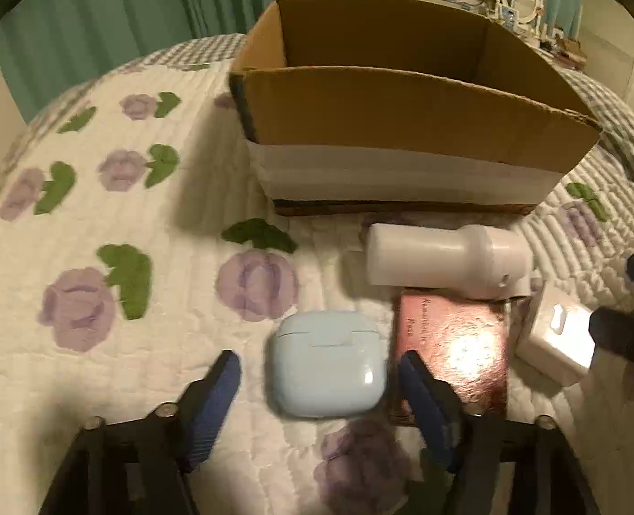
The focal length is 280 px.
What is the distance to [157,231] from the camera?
5.75 inches

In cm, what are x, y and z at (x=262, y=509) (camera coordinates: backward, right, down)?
(-7.2, -2.2, 9.6)

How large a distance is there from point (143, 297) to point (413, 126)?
15.1 centimetres

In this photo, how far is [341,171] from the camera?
0.147m

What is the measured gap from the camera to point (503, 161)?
127 mm

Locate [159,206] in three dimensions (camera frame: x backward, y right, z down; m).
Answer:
(-0.159, -0.103, -0.035)

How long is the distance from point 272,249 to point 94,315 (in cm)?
10.5

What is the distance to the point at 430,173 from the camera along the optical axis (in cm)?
14.4

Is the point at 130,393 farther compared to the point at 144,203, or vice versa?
the point at 144,203

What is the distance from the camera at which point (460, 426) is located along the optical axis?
2.43 inches

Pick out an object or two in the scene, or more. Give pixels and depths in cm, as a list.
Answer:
- pink booklet (457, 345): 12.4 cm
- earbud case (327, 365): 10.7 cm

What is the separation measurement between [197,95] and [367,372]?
30.3 cm

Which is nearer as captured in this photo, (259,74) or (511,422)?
(511,422)

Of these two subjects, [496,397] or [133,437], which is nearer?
[133,437]

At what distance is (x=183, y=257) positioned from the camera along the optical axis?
0.467 ft

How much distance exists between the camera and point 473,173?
140mm

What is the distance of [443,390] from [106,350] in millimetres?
131

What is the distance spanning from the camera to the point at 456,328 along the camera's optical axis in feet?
0.425
